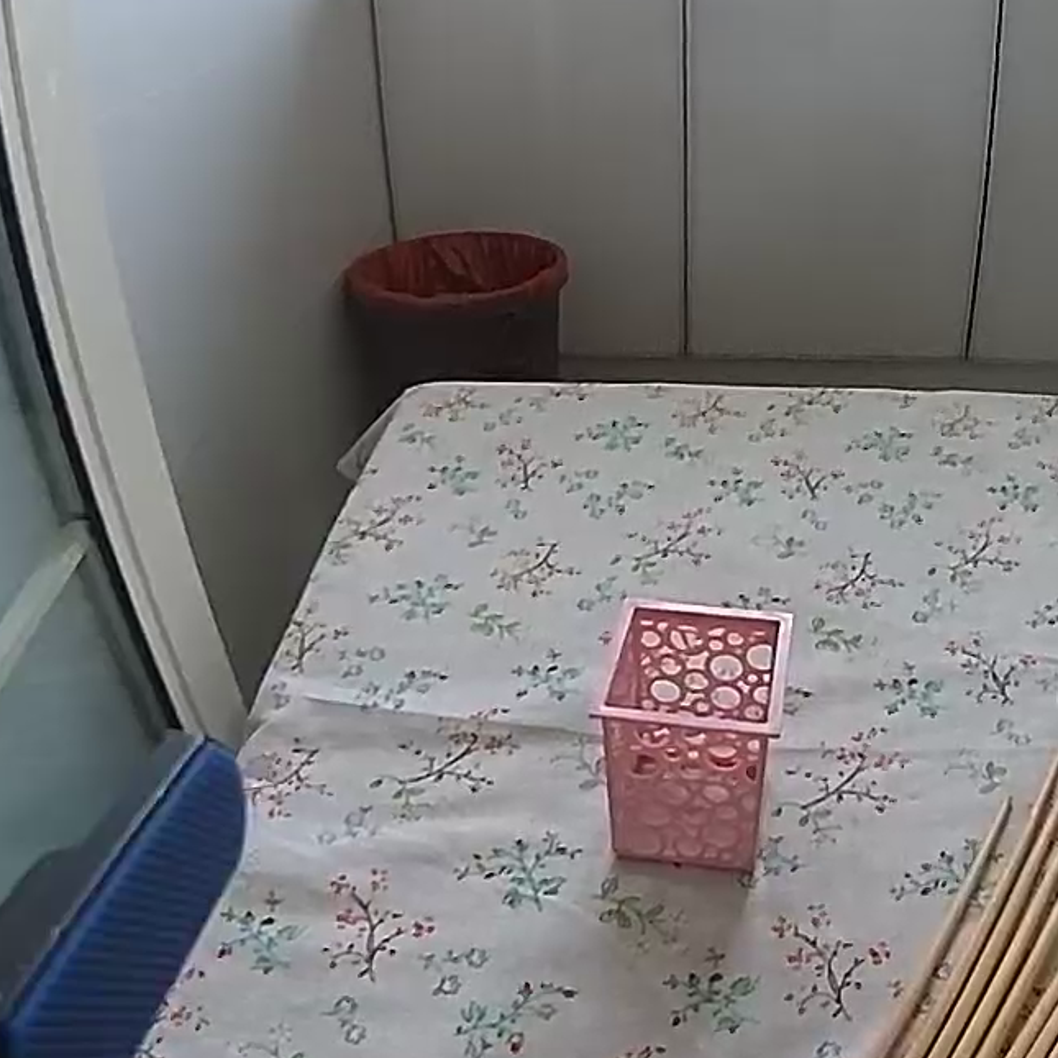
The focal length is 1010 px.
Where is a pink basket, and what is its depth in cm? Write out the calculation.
Pixel: (693, 681)
Opposite edges: (670, 862), (700, 606)
Size in pixels = √((700 - 670)² + (862 - 606)²) = 258 px
Real size ≈ 11.9 cm
Depth = focal length × real size / size in pixels = 1010 × 11.9 / 258 = 46.6 cm
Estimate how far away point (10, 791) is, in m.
0.36
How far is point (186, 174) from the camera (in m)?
0.74
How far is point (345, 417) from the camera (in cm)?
114.9
